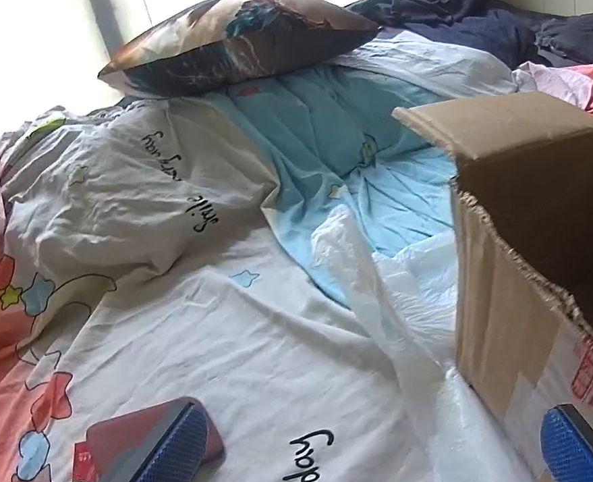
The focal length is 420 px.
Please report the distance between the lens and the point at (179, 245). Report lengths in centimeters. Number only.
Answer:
49.2
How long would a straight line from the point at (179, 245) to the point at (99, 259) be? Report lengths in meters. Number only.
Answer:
0.105
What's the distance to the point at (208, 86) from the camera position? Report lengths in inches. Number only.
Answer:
22.7
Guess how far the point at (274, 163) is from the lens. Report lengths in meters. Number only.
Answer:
0.527
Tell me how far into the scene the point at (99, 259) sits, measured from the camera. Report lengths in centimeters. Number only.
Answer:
47.4
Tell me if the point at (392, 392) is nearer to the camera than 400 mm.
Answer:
yes
